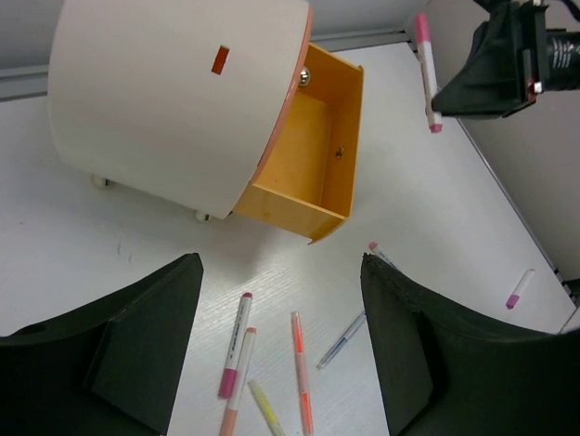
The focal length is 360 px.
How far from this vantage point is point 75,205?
0.421 metres

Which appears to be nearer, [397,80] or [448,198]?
[448,198]

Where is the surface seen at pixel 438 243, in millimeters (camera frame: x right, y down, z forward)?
(267, 45, 650)

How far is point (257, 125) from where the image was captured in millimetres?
289

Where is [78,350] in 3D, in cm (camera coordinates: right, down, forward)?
(-3.9, 2.5, 6.7)

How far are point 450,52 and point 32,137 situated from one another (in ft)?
2.895

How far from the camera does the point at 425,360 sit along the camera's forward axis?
7.8 centimetres

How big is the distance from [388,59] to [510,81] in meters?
0.507

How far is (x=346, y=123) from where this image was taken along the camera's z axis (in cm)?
44.6

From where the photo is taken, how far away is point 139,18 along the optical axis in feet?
0.849

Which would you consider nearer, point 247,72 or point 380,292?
point 380,292

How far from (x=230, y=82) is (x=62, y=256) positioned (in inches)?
10.91

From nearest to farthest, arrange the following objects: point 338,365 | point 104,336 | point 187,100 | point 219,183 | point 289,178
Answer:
point 104,336
point 187,100
point 219,183
point 289,178
point 338,365

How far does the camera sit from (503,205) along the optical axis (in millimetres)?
779

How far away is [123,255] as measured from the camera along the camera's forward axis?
424mm

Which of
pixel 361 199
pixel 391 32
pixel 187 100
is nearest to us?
pixel 187 100

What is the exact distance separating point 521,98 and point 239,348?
0.398 meters

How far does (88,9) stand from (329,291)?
1.369ft

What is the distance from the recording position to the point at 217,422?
1.316 ft

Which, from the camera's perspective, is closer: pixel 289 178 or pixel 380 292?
pixel 380 292

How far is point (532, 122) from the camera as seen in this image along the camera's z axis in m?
0.786

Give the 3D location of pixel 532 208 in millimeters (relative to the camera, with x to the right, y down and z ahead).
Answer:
(574, -22, 848)

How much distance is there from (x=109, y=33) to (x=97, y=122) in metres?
0.066
